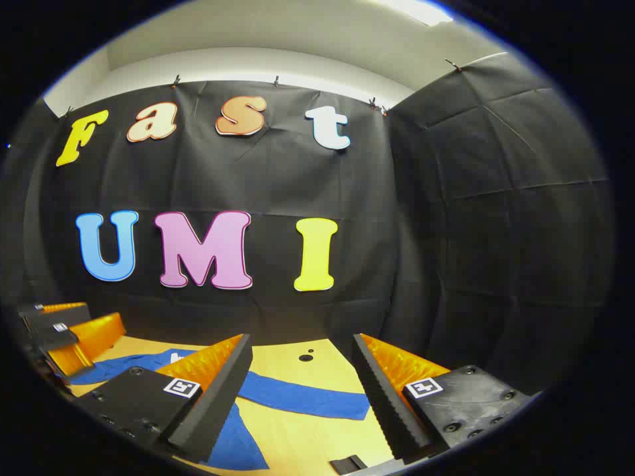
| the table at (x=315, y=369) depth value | 61.3 cm |
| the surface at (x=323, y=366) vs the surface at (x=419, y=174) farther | the surface at (x=419, y=174) |
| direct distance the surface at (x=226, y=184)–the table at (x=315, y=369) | 81.7 cm |
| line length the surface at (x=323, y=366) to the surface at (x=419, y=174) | 94.9 cm |
